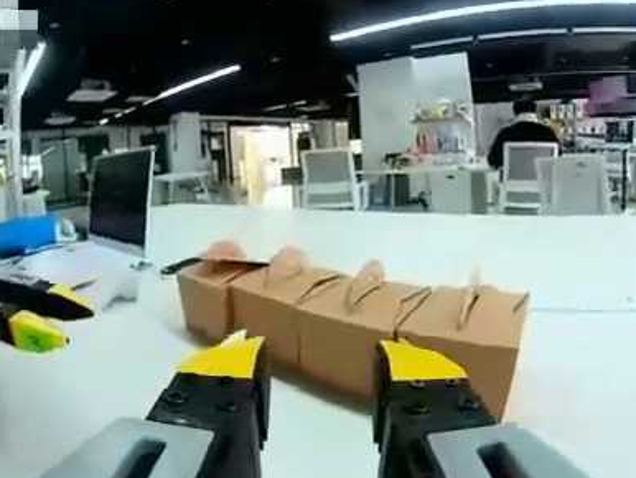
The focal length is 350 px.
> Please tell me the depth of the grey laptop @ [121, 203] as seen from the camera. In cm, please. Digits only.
74.9
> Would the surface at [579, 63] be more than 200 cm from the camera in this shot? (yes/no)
yes
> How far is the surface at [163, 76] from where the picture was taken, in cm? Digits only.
452.7
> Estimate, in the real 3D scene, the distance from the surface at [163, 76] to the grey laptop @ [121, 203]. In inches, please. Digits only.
190.4
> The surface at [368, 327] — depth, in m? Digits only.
0.274
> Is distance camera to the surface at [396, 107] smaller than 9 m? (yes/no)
yes
